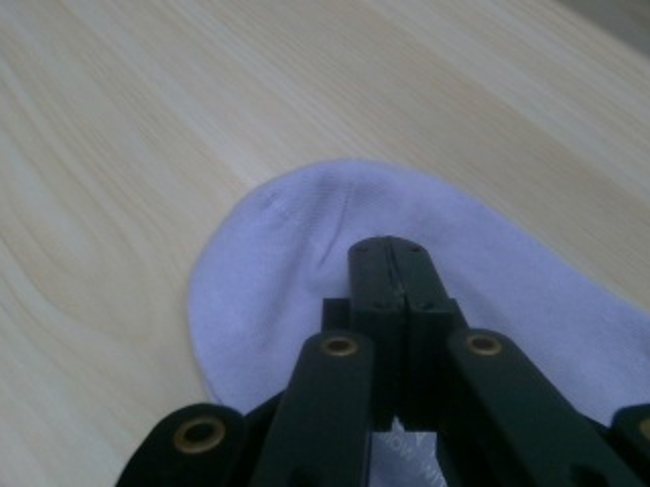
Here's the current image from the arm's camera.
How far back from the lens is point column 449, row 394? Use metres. The depth is 0.066 metres.
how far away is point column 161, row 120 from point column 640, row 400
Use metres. Just about 0.158 metres.
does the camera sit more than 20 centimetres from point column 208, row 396 No
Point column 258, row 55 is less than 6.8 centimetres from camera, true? No
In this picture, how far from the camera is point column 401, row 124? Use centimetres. I'd say 14.1 centimetres.
